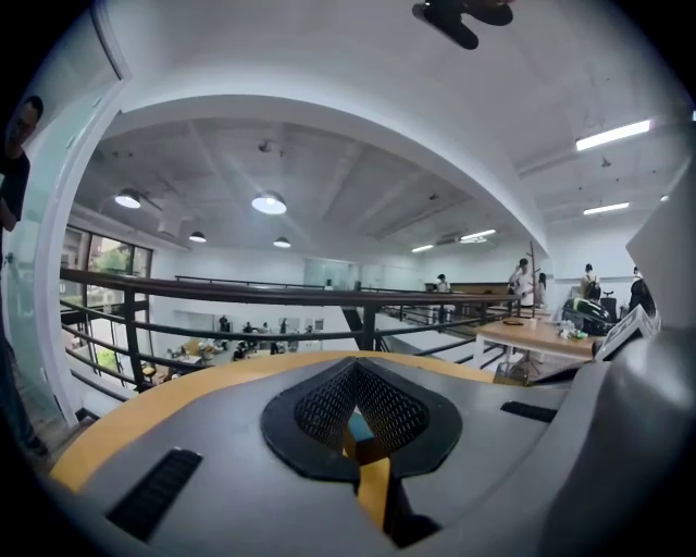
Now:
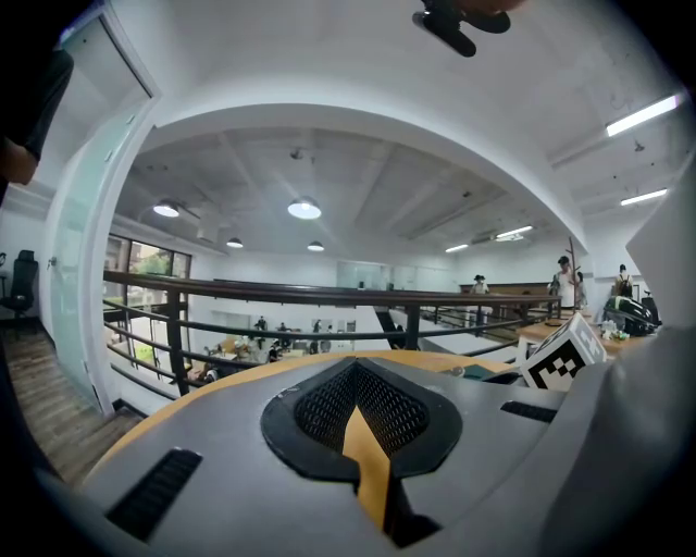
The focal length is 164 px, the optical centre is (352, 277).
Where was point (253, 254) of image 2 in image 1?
[217, 249]
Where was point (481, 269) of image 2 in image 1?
[445, 269]
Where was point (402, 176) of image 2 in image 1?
[372, 176]
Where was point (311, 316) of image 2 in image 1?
[278, 315]
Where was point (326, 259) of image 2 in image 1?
[293, 256]
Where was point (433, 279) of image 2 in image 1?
[400, 277]
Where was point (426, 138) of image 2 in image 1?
[393, 140]
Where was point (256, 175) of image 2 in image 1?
[222, 166]
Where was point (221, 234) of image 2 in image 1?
[183, 227]
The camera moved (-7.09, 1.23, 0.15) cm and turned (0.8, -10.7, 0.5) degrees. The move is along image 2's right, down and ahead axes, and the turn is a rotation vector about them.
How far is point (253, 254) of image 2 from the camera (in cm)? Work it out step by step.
Same point in image 1: (217, 249)
Lens distortion: too large to triangulate
Depth ≈ 563.6 cm
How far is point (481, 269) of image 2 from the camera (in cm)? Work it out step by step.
Same point in image 1: (445, 269)
Lens distortion: too large to triangulate
Depth ≈ 523.5 cm
